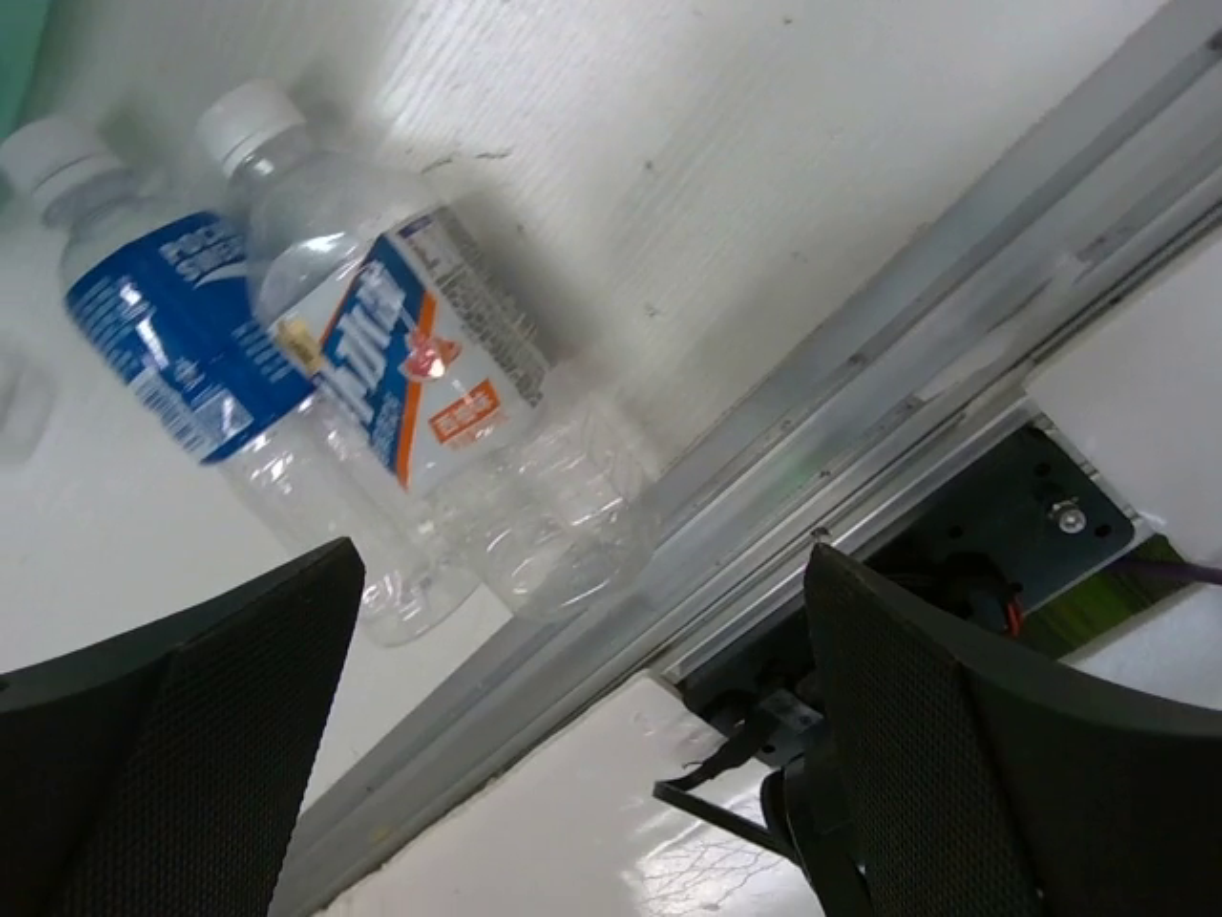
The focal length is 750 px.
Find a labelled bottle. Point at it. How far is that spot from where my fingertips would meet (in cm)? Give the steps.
Where the fingertips would meet: pixel (579, 553), depth ≈ 14.9 cm
Labelled bottle: pixel (155, 268), depth ≈ 23.2 cm
Ahead = object depth − fingertip depth = 23.2 − 14.9 = 8.3 cm
Right of the fingertips ≈ -13.7 cm
Down from the fingertips ≈ -8.0 cm
Straight-line distance = √(ahead² + right² + down²) = √(8.3² + (-13.7)² + (-8.0)²) = 17.9 cm
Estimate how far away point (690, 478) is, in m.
0.316
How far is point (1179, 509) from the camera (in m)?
0.288
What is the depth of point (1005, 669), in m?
0.083
